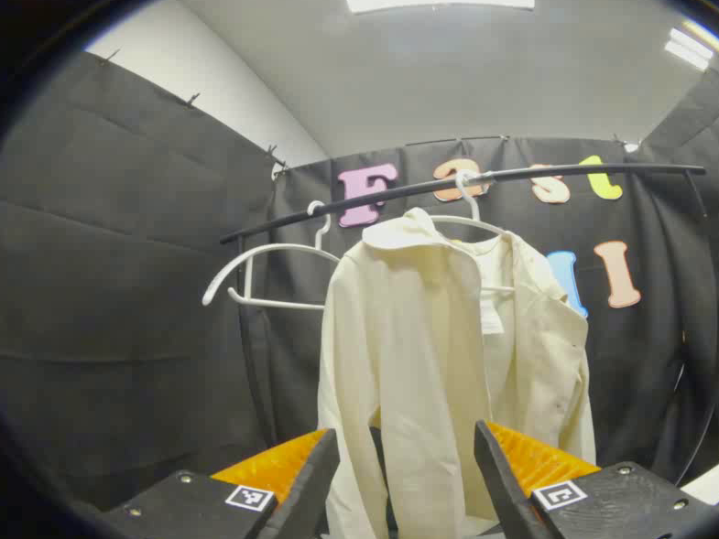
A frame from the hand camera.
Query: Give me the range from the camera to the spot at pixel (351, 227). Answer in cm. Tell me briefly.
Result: Around 114.3 cm.
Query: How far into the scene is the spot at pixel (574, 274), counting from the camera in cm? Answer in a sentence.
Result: It's 80.4 cm away.
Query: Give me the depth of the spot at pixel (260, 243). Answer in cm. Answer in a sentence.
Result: The depth is 116.1 cm.
